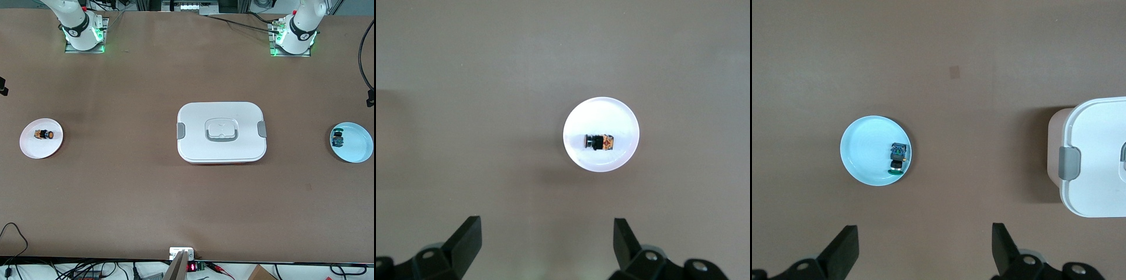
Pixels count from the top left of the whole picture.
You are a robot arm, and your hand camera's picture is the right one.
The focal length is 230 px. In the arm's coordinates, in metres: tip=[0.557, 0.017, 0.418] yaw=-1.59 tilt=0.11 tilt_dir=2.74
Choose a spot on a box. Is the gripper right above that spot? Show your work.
Box: at (1096, 157)
Spot straight below the gripper: (943, 134)
Error right in the image ≈ 0.294 m
Error up in the image ≈ -0.024 m
Image right, in the arm's axes = (cos(yaw), sin(yaw)) = (cos(-1.59), sin(-1.59)) = (-0.019, -1.000)
Image up, in the arm's axes = (-sin(yaw), cos(yaw)) = (1.000, -0.019)
Move = error right × image right + error up × image up = 0.294 × (-0.019, -1.000) + (-0.024) × (1.000, -0.019) = (-0.030, -0.294) m
New position = tip + move = (0.557, 0.017) + (-0.030, -0.294) = (0.527, -0.277) m
Distance to move = √((-0.030)² + (-0.294)²) = 0.296 m
Lined up (within 0.02 m)? 0.296 ≥ 0.02, so no
